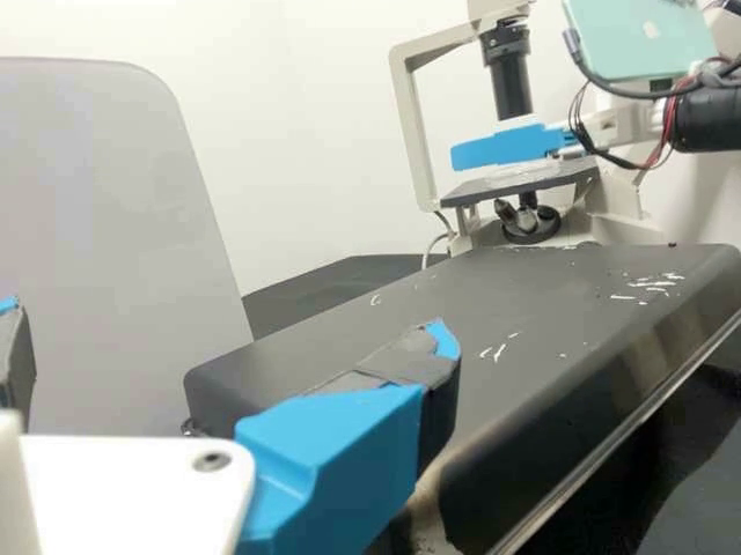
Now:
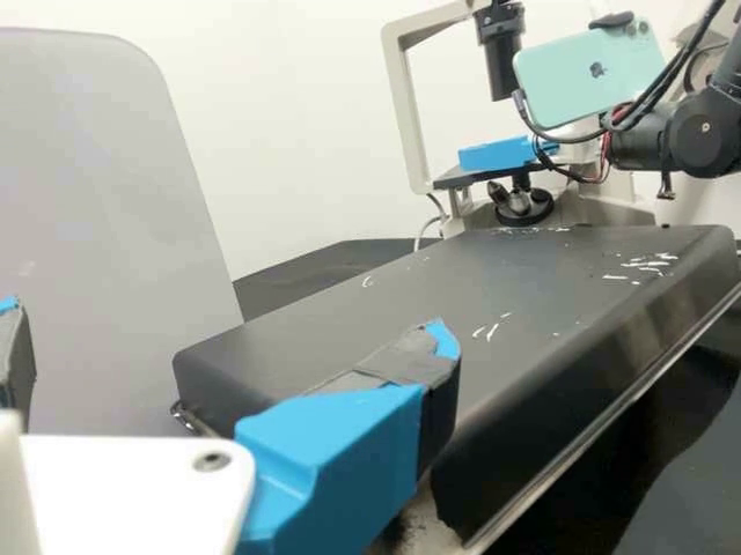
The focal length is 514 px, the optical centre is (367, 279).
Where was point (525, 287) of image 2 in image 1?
[532, 306]
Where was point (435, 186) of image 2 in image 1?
[443, 204]
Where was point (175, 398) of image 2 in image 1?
[185, 416]
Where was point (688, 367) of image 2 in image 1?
[697, 386]
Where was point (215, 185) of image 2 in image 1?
[226, 203]
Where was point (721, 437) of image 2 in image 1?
[731, 458]
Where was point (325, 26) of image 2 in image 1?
[334, 47]
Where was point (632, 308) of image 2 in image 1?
[640, 328]
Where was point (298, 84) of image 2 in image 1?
[307, 104]
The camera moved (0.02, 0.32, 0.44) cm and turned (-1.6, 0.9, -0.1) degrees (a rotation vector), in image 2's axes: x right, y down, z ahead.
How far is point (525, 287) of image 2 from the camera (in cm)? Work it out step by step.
Same point in image 1: (532, 306)
Lens distortion: small
With the camera's turn undone = (532, 306) rotated by (1.6, -0.9, 0.1) degrees = (523, 292)
Parallax in y = 292 - 287 = 5 px, too small to triangulate
Depth by eye ≈ 33.4 cm
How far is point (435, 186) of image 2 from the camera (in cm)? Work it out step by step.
Same point in image 1: (443, 204)
Lens distortion: small
With the camera's turn undone = (443, 204) rotated by (1.6, -0.9, 0.1) degrees = (435, 190)
Parallax in y = 190 - 186 = 4 px, too small to triangulate
Depth by eye ≈ 61.0 cm
